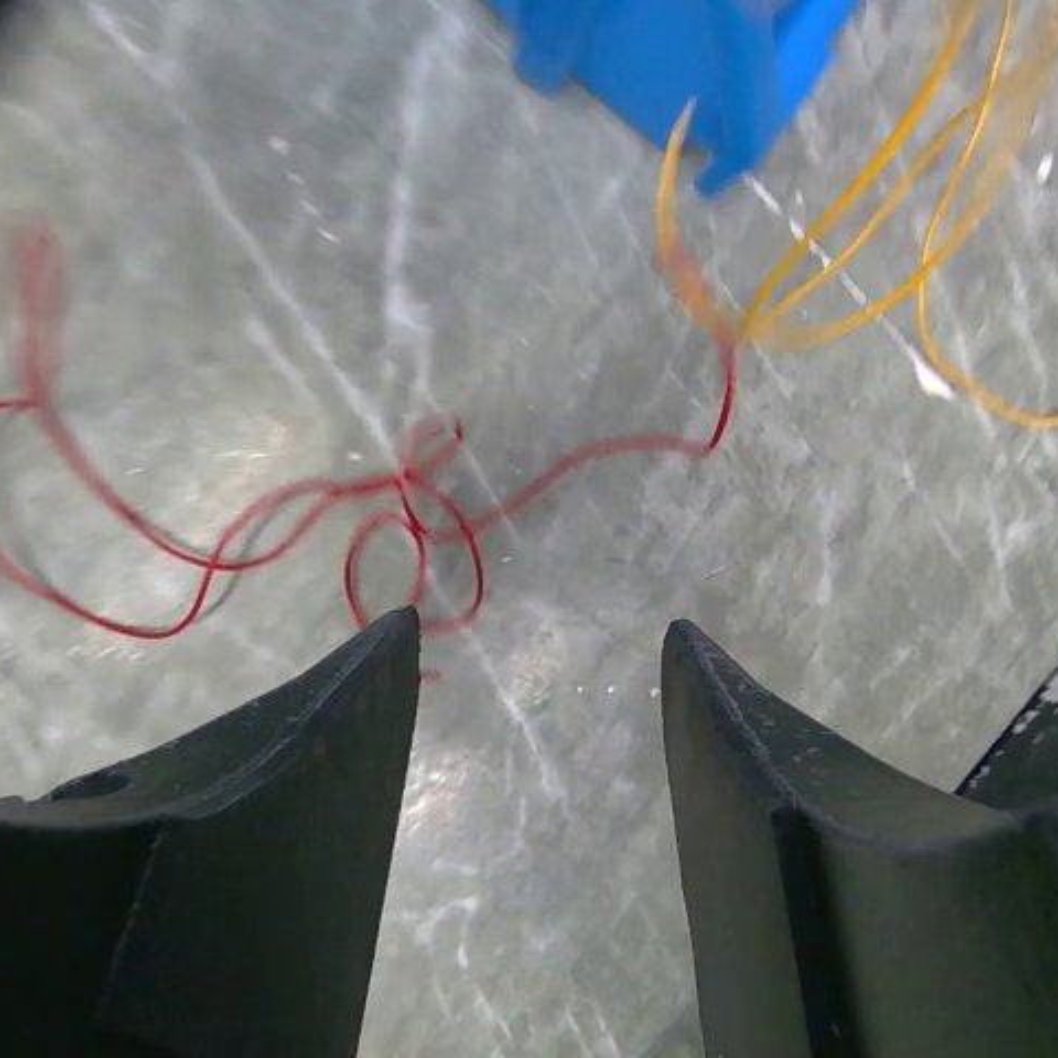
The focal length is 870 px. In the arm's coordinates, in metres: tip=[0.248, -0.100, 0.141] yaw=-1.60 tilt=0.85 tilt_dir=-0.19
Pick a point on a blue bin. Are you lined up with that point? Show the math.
Blue bin: at (741, 56)
Spot straight below the gripper: (483, 570)
Offset right in the picture ≈ 0.051 m
Offset up in the picture ≈ 0.127 m
Picture right, in the arm's axes = (cos(yaw), sin(yaw)) = (cos(-1.60), sin(-1.60)) = (-0.029, -1.000)
Picture up, in the arm's axes = (-sin(yaw), cos(yaw)) = (1.000, -0.029)
Move = offset right × picture right + offset up × picture up = 0.051 × (-0.029, -1.000) + 0.127 × (1.000, -0.029) = (0.126, -0.055) m
Goal = tip + move = (0.248, -0.100) + (0.126, -0.055) = (0.374, -0.155) m
Distance to move = √(0.126² + (-0.055)²) = 0.137 m
Lined up (within 0.02 m)? 0.137 ≥ 0.02, so no
